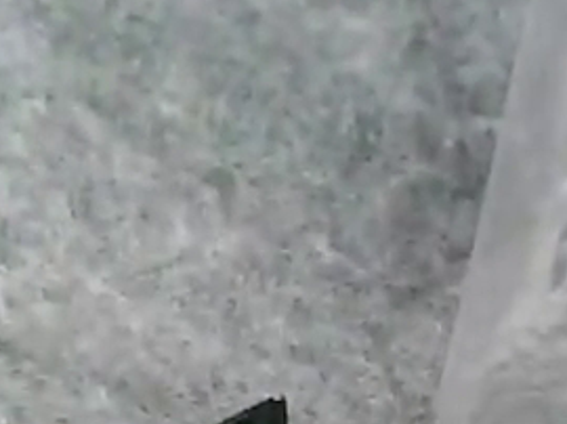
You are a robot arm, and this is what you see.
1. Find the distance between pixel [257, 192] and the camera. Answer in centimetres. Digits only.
14
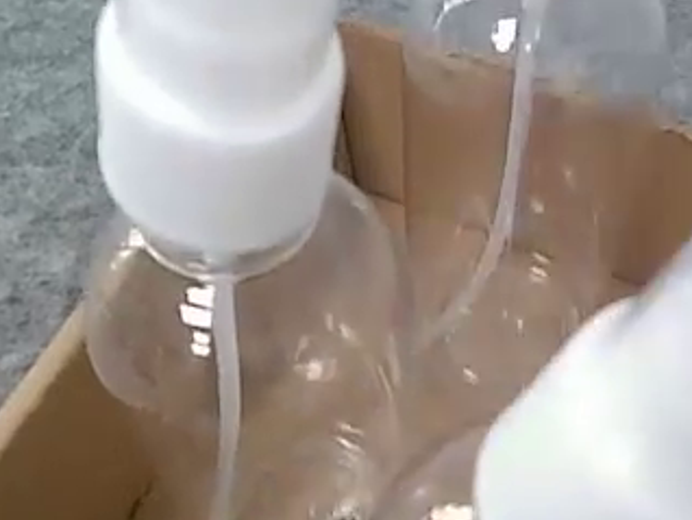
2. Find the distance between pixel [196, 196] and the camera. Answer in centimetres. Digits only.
10
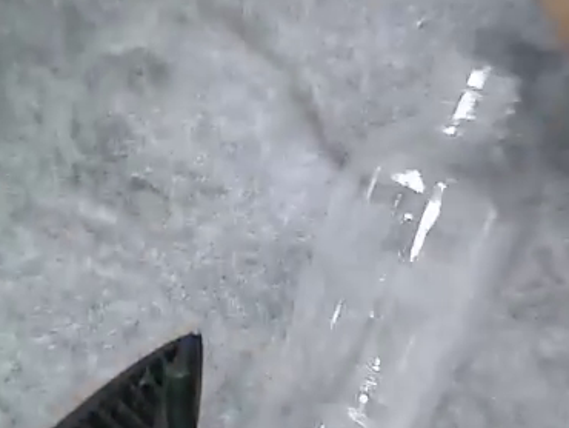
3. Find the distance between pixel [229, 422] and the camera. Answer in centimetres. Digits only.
21
